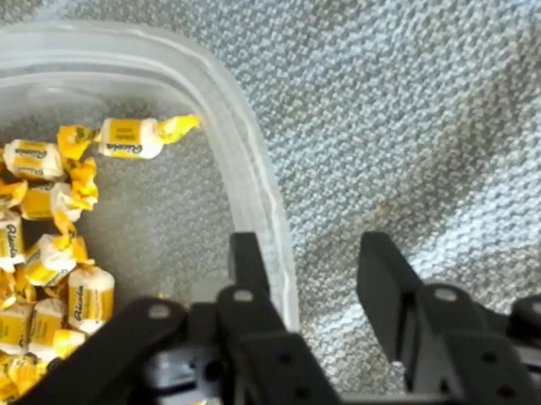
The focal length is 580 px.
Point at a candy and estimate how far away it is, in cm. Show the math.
Pixel: (89, 280)
Endpoints: (68, 300), (113, 300)
Size in the image = 113 − 68 = 45 px
Physical size ≈ 1.8 cm
Depth = focal length × physical size ÷ size in the image = 580 × 1.8 ÷ 45 = 23.2 cm
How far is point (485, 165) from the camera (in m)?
0.199
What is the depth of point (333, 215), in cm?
21.6
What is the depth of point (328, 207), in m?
0.217
